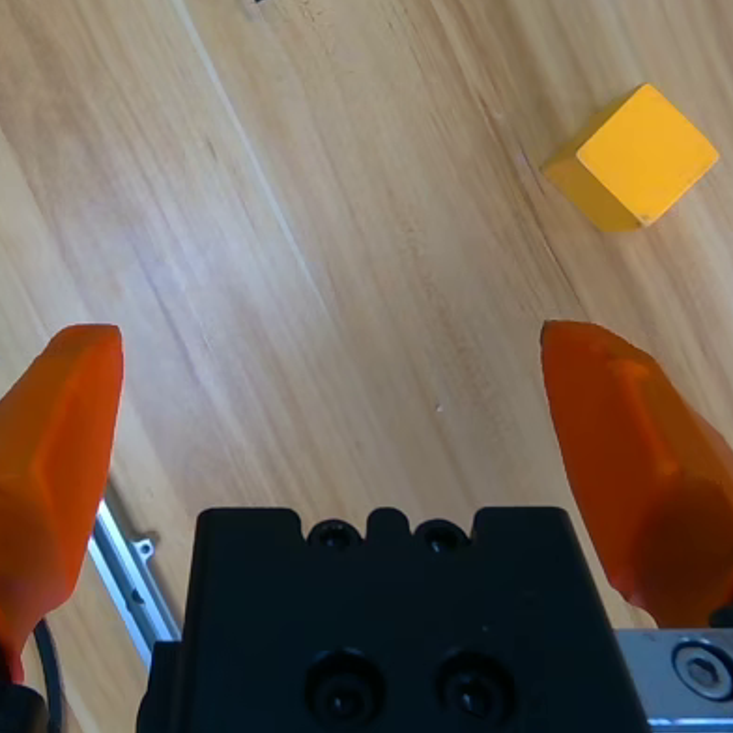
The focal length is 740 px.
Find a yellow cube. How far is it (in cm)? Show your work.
Location: (638, 156)
Edges: (581, 210), (682, 115)
Size in pixels = √((682 - 581)² + (210 - 115)²) = 139 px
Real size ≈ 5.0 cm
Distance from the camera = focal length · real size / size in pixels = 740 · 5.0 / 139 = 26.6 cm
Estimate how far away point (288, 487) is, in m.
0.312
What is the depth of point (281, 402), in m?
0.310
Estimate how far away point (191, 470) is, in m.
0.311
